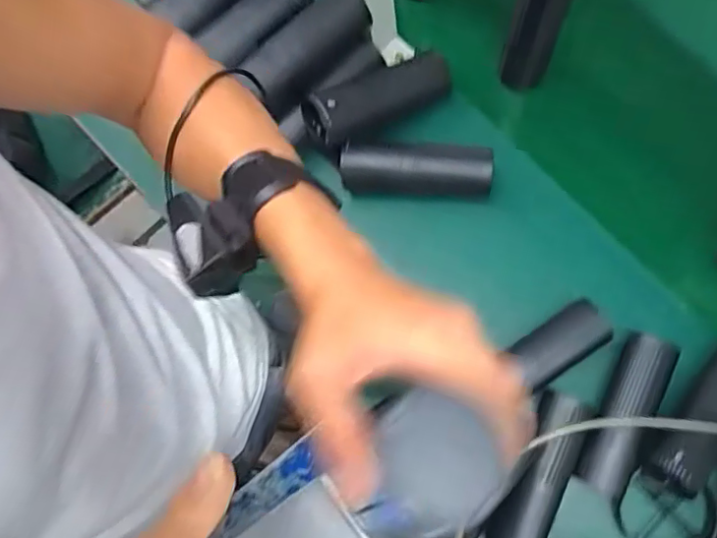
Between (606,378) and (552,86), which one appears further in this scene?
(552,86)

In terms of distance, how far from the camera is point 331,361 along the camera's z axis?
10.02 inches

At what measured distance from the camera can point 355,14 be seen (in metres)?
0.622

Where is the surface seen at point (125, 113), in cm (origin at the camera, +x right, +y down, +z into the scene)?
(-14.0, -9.5, 38.1)

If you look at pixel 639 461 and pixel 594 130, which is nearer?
pixel 639 461

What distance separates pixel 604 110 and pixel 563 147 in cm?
5.9

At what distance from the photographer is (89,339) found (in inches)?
13.27

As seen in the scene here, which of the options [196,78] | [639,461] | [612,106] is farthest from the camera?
[612,106]

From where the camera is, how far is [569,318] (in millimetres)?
536

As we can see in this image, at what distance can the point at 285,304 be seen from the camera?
64.3cm

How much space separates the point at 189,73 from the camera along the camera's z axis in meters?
0.371

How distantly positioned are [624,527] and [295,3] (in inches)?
25.41

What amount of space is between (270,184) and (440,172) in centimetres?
31.1

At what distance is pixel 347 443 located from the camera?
0.245 metres

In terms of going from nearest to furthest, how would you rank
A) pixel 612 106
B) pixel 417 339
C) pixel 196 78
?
pixel 417 339 < pixel 196 78 < pixel 612 106

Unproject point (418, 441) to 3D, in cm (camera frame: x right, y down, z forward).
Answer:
(2.6, 7.2, 22.5)

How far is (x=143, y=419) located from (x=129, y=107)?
20.6 centimetres

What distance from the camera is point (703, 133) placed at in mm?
560

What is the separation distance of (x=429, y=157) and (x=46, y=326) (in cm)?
41.0

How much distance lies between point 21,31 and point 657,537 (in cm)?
61.9

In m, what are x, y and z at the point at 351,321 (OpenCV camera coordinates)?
(-0.001, 0.025, 0.267)

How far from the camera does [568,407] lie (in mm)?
513
